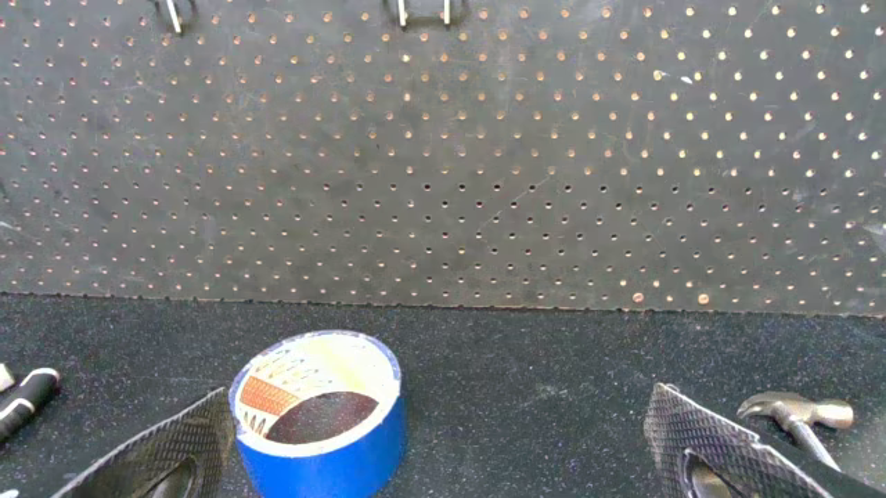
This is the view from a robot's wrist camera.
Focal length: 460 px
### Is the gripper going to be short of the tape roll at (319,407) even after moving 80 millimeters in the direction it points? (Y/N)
Y.

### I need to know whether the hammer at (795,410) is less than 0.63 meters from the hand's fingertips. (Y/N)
Y.

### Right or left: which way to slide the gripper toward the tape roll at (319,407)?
Left.

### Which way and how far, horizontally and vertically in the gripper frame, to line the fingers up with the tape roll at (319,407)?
81 millimeters to the left; 153 millimeters down.

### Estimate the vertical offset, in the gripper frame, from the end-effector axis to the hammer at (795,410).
134 millimeters down.

